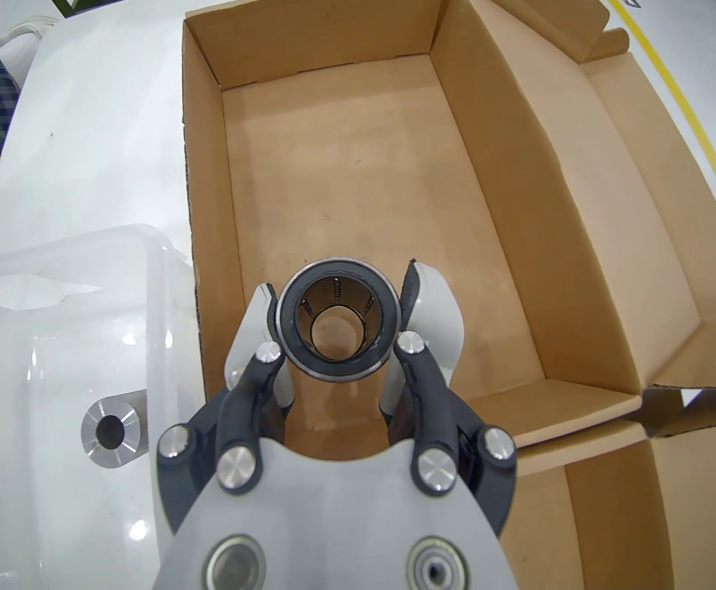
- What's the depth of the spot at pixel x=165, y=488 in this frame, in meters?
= 0.062
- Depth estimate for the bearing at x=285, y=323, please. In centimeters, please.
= 10.7
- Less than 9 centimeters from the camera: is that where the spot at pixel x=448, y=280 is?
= No.
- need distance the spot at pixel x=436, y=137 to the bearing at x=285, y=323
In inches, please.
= 8.3
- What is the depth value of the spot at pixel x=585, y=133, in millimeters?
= 184
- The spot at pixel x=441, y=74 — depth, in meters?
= 0.229
